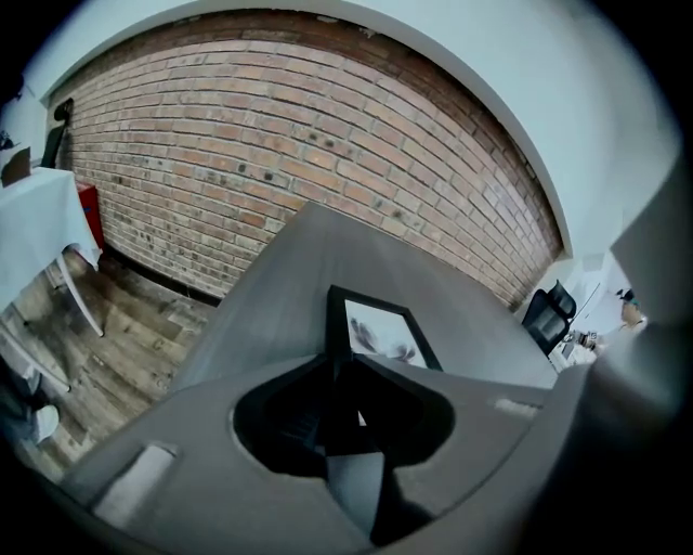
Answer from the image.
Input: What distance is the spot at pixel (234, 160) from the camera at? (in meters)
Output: 0.473 meters, roughly.
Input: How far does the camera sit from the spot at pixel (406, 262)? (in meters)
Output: Estimated at 0.455 meters.
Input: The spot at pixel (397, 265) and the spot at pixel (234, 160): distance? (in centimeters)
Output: That's roughly 68.7 centimeters.
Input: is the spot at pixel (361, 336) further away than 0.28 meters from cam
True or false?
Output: false
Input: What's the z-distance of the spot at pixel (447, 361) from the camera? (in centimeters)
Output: 19.0 centimeters or so.
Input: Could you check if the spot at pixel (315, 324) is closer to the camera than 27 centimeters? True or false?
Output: true
